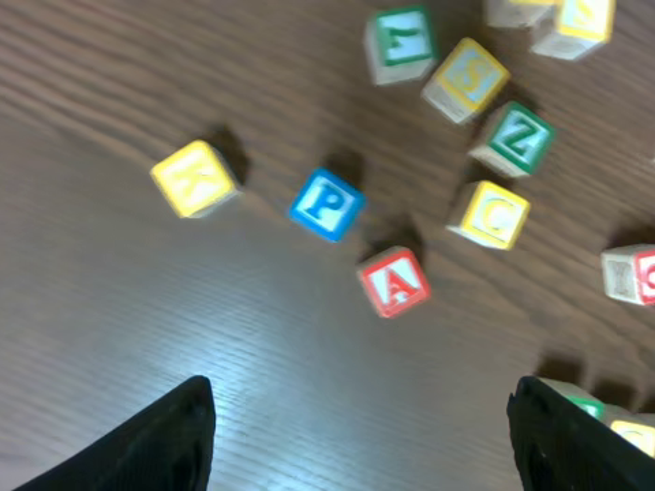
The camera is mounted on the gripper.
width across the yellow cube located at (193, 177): 3 centimeters
